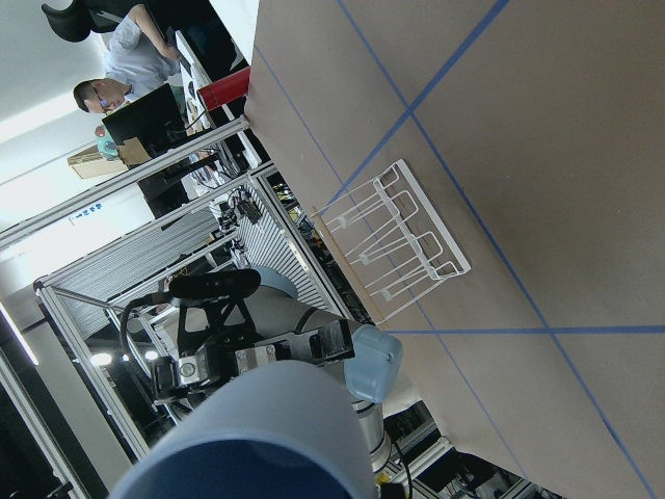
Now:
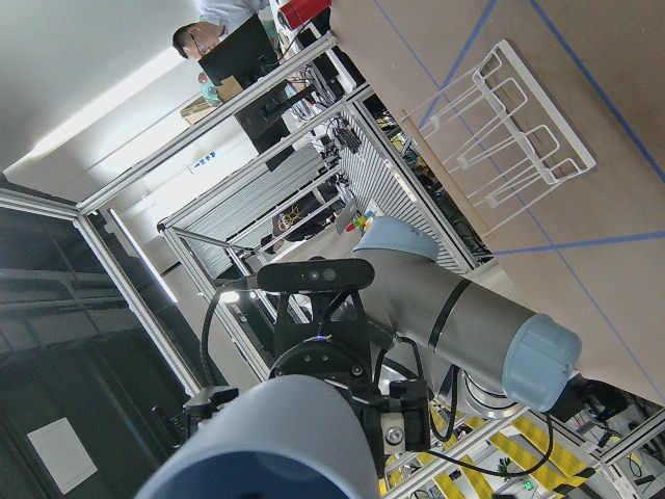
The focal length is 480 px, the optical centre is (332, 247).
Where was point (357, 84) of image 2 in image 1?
[263, 161]
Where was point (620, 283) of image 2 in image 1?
[489, 368]
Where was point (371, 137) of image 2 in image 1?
[271, 210]
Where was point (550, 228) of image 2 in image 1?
[432, 315]
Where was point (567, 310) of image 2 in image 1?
[445, 388]
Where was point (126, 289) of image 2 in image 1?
out of view
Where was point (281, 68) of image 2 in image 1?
[192, 142]
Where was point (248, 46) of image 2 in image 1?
[157, 112]
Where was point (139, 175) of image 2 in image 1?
[27, 232]
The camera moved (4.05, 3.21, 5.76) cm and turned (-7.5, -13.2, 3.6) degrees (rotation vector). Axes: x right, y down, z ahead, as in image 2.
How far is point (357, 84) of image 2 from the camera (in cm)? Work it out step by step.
In image 1: (263, 161)
Lens distortion: small
With the camera's turn undone = (263, 161) rotated by (7.5, 13.2, -3.6) degrees = (366, 96)
Shift in y = 96 - 84 = 12 px
Pixels from centre = 96 - 247 = -151 px
Depth = (focal length * move down - pixels from centre * move ahead) / shift = (480 * 3.21 - (-151) * 5.76) / 12 = (1540.8 - (-869.76)) / 12 = 2410.56 / 12 = 200.9 cm
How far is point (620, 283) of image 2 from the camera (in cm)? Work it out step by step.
In image 1: (489, 368)
Lens distortion: small
With the camera's turn undone = (489, 368) rotated by (7.5, 13.2, -3.6) degrees = (624, 298)
Shift in y = 298 - 283 = 15 px
Pixels from centre = 298 - 247 = 51 px
Depth = (focal length * move down - pixels from centre * move ahead) / shift = (480 * 3.21 - 51 * 5.76) / 15 = (1540.8 - 293.76) / 15 = 1247.04 / 15 = 83.1 cm
